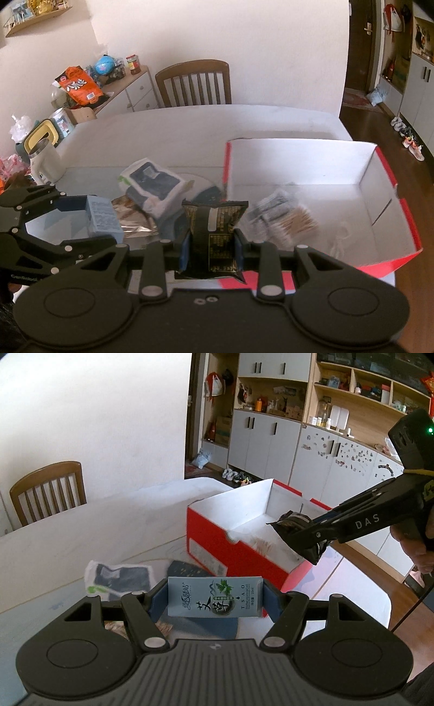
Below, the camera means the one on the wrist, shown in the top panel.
Not the pixel distance, the real one: how far is the brown wooden chair near 194,67 from the low cabinet near 130,93? Measure in millimeters. Tell me briefly.
Answer:
Roughly 369 millimetres in a straight line.
Estimate how far from the lens the brown wooden chair near 194,67 is. Measure in millimeters. Tell me briefly.
Answer:
Estimated at 959 millimetres.
Which of the two, the low cabinet near 130,93 or the orange bag near 80,88, is further from the camera? Tell me briefly.
Answer:
The low cabinet is more distant.
Need to know if the spot at pixel 303,195 is further from the camera than the table near 190,122. True or false?
Answer:
False.
